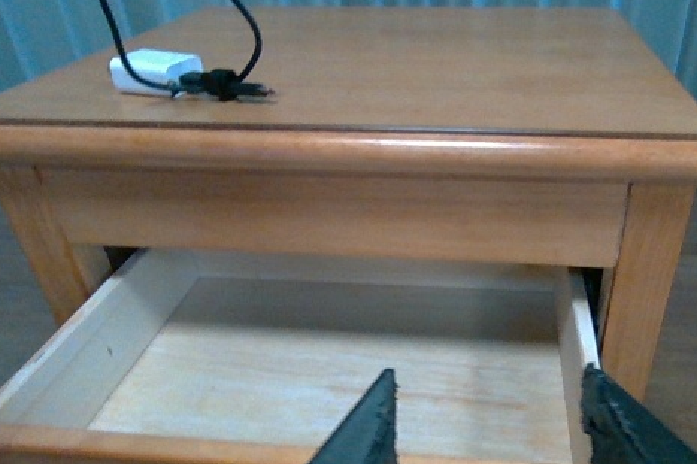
Operator: how far sideways is the charger near (154, 73) from the tool tip
I need it in cm. Round it.
Robot: left: 19
Operator: What's the camera depth reading for the charger near (154, 73)? I need it in cm. Round it. Digits only.
Robot: 39
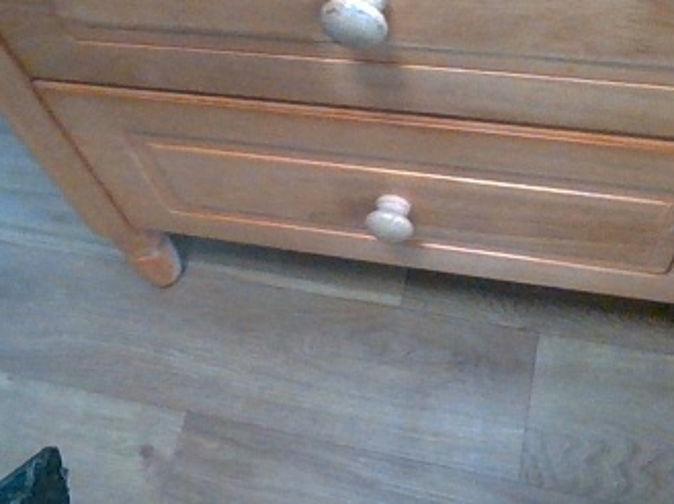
Operator: how far sideways is the shallower drawer near (420, 195) from the tool tip
I need it in cm. Round it.
Robot: right: 4
Operator: What's the camera depth reading for the shallower drawer near (420, 195)? I need it in cm. Round it. Digits only.
Robot: 42
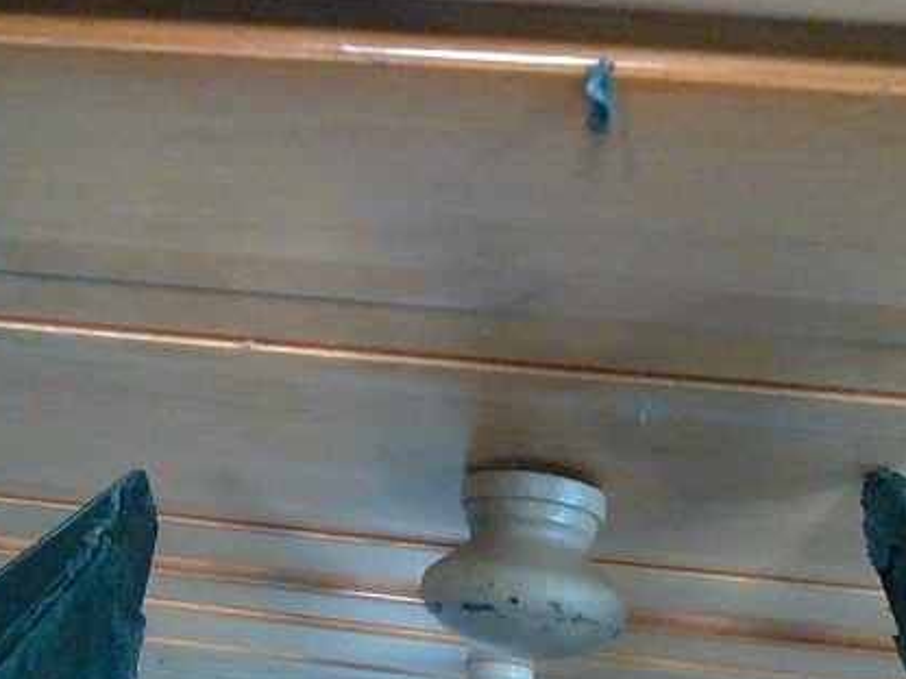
Operator: What's the camera depth reading for the pale round knob? I need it in cm. Round it. Digits only.
Robot: 9
